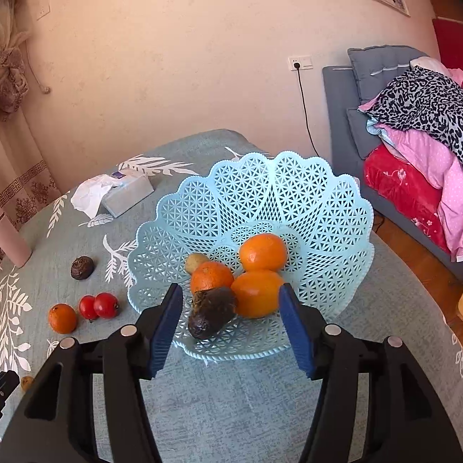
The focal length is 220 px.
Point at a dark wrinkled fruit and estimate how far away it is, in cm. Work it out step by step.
Location: (214, 306)
Opposite edges: (192, 308), (233, 317)
Apparent span = sqrt((233 - 192)^2 + (317 - 308)^2) = 42 px
Physical span: about 2.7 cm
Depth = focal length * physical span / apparent span = 220 * 2.7 / 42 = 14.1 cm
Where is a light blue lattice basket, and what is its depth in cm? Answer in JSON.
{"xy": [291, 196], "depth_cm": 23.1}
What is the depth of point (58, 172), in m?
0.900
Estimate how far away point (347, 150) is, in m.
1.218
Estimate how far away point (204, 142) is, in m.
0.489
